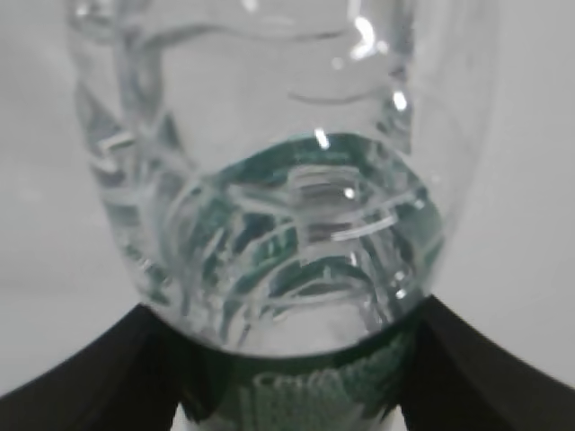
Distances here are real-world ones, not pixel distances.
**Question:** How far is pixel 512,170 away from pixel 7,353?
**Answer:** Roughly 351 mm in a straight line.

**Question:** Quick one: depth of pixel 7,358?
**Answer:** Roughly 233 mm from the viewpoint.

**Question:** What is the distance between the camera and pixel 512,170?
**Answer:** About 339 mm from the camera.

